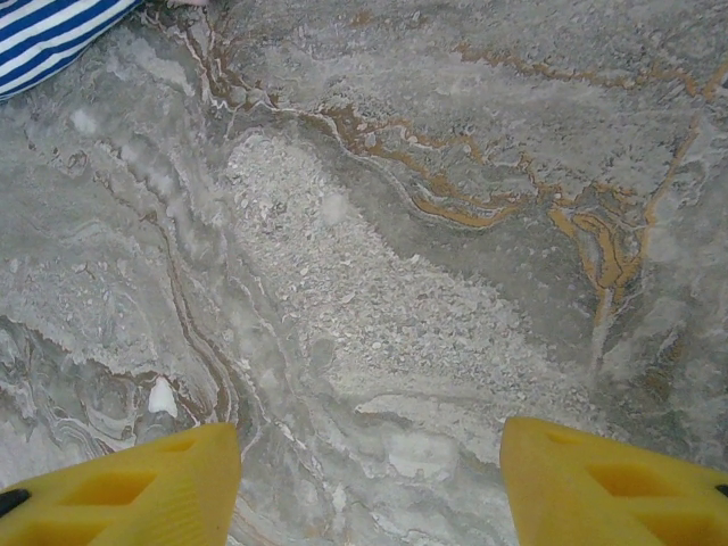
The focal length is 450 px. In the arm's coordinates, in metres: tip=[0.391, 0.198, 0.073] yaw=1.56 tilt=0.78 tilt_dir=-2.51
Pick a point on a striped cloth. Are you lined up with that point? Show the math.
Striped cloth: pixel (43, 33)
Spot straight below the gripper: (459, 407)
Offset right in the image ≈ -0.217 m
Offset up in the image ≈ 0.197 m
Image right, in the arm's axes = (cos(yaw), sin(yaw)) = (cos(1.56), sin(1.56)) = (0.011, 1.000)
Image up, in the arm's axes = (-sin(yaw), cos(yaw)) = (-1.000, 0.011)
Move = offset right × image right + offset up × image up = -0.217 × (0.011, 1.000) + 0.197 × (-1.000, 0.011) = (-0.199, -0.215) m
Goal = tip + move = (0.391, 0.198) + (-0.199, -0.215) = (0.192, -0.017) m
Distance to move = √((-0.199)² + (-0.215)²) = 0.293 m
Lined up (within 0.02 m)? 0.293 ≥ 0.02, so no
